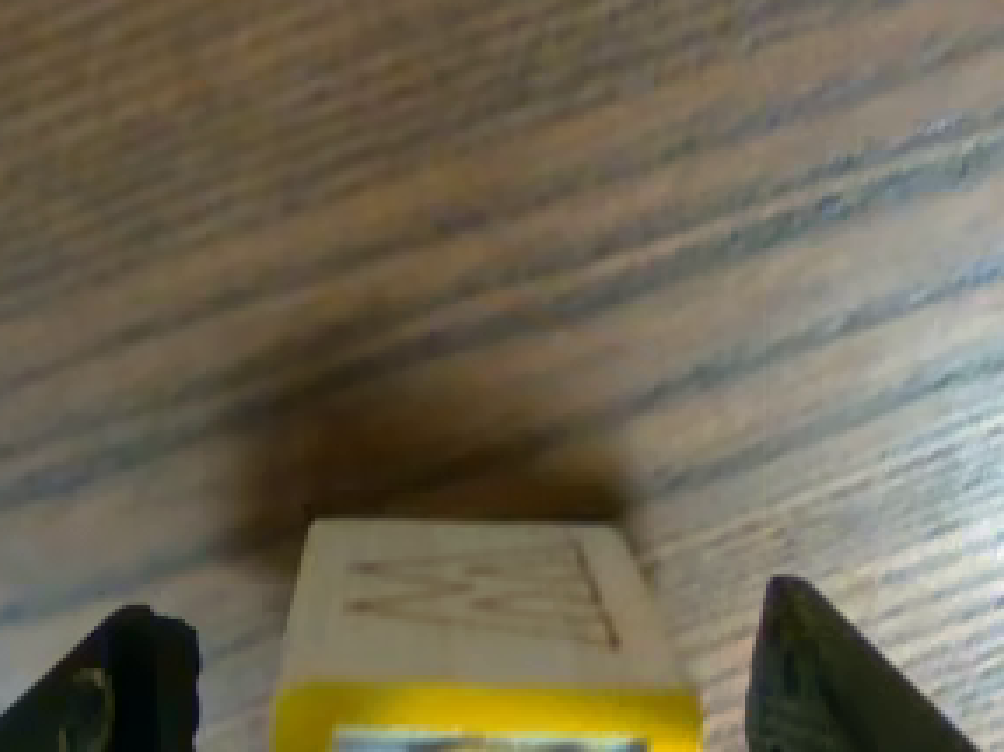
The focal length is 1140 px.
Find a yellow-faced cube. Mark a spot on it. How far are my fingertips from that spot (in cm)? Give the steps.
Where the fingertips would meet: pixel (421, 666), depth ≈ 9.5 cm
Yellow-faced cube: pixel (488, 715), depth ≈ 7.7 cm
Forward = object depth - fingertip depth = 7.7 - 9.5 = -1.8 cm
Right of the fingertips ≈ 0.5 cm
Down from the fingertips ≈ -0.3 cm
Straight-line distance = √(forward² + right² + down²) = √((-1.8)² + 0.5² + (-0.3)²) = 1.9 cm
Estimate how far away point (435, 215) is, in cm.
10.5
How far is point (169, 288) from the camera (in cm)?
10.5
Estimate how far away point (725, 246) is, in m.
0.10
